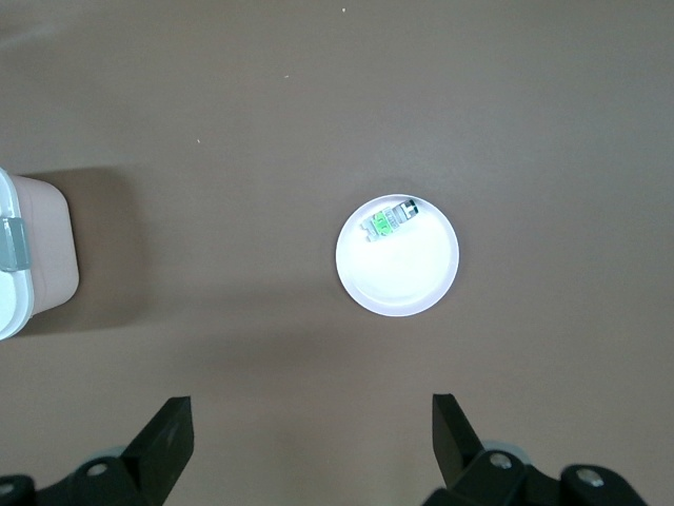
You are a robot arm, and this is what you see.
Width-wise, the pink plate comes in at 0.187 metres.
The box at (27,253) and the pink plate at (401,290) are 0.509 metres apart.
From the viewpoint of this photo, the pink plate is 0.636 metres away.
